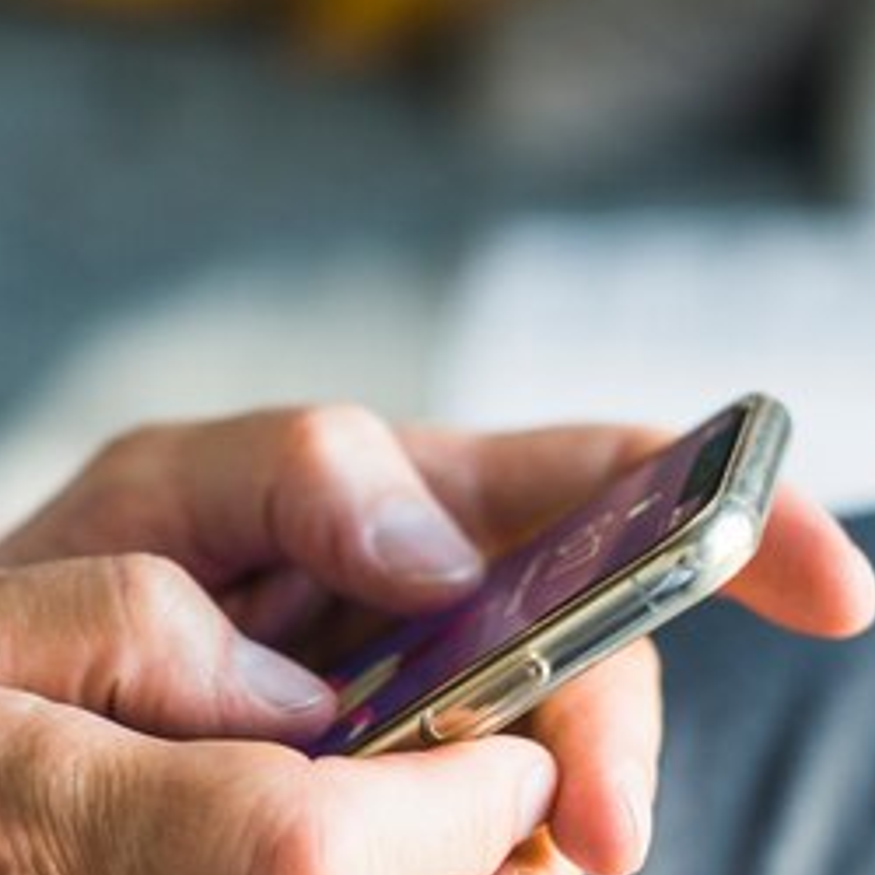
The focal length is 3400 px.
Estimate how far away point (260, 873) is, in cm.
49.3
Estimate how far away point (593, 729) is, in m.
0.551
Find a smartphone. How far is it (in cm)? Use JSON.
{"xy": [568, 593], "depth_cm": 51.7}
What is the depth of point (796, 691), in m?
0.643
